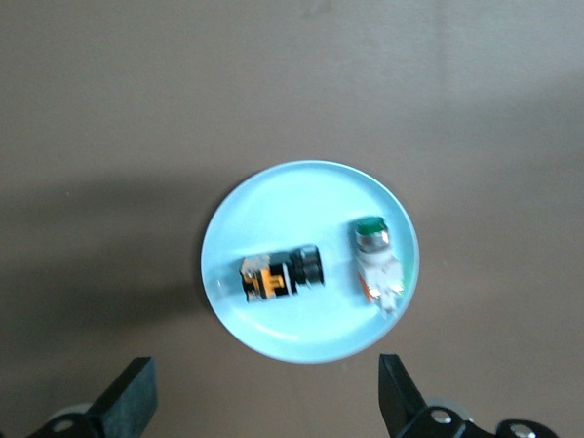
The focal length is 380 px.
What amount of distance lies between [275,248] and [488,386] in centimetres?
26.6

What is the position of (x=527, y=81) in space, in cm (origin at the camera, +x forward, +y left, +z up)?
(30.2, -19.1, 11.1)

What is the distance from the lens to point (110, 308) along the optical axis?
1.129ft

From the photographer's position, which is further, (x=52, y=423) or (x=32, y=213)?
(x=32, y=213)

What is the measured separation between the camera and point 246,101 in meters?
0.299

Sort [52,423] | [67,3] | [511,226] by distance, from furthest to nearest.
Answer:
[511,226] > [67,3] > [52,423]

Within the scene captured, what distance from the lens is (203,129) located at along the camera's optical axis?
30.4 cm

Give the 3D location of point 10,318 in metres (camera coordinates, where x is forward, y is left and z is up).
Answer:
(0.343, 0.258, -0.091)

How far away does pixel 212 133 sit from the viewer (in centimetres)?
30.5

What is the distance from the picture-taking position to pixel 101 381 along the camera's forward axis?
1.197 feet

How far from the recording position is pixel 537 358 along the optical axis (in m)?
0.374

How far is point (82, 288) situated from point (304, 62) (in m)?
0.274

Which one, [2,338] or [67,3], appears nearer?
[67,3]

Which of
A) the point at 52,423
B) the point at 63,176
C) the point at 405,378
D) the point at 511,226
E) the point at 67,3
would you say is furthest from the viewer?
the point at 511,226

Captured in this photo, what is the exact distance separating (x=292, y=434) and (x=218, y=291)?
7.20 inches

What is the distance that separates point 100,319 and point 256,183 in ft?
0.638

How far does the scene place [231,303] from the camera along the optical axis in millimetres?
339

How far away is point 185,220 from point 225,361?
144mm

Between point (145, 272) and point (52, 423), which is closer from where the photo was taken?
point (52, 423)

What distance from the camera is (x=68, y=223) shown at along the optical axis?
321 millimetres

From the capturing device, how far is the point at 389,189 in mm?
323

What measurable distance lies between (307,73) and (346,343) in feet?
0.785

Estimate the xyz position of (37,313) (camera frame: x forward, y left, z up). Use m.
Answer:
(0.343, 0.233, -0.086)
